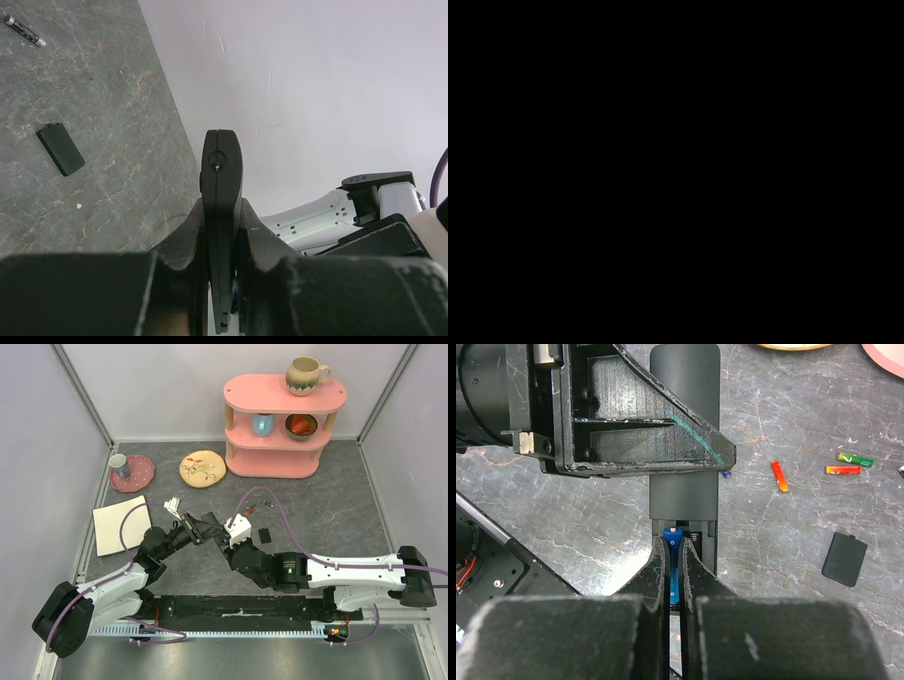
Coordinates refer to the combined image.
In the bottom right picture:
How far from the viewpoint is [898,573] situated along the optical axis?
318mm

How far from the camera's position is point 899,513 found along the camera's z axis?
0.337 metres

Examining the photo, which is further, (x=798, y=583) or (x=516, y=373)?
(x=798, y=583)

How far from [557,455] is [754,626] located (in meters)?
0.125

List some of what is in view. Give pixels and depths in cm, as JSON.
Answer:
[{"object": "blue battery", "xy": [672, 534], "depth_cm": 14.4}, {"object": "small black cover", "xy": [844, 558], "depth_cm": 32.2}, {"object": "remote control", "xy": [683, 494], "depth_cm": 14.7}, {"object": "worktop", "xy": [771, 533], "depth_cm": 34.2}]

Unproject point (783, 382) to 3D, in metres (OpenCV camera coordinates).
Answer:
(0.155, -0.192, 0.403)

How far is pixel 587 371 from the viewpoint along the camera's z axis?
14.1 centimetres

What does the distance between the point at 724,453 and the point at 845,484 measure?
28.9 cm

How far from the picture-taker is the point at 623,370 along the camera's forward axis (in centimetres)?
13.9

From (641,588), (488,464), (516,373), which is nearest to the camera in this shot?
(641,588)

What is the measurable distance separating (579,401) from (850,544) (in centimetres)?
33.3

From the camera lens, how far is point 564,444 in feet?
0.424

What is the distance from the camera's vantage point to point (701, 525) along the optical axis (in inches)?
5.91

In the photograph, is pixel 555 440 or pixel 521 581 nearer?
pixel 555 440

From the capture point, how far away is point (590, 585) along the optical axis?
340 millimetres

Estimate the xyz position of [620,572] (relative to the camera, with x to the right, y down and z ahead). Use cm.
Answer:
(-7.3, 7.5, 34.2)

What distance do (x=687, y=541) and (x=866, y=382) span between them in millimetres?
421

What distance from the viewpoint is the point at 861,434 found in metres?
0.371
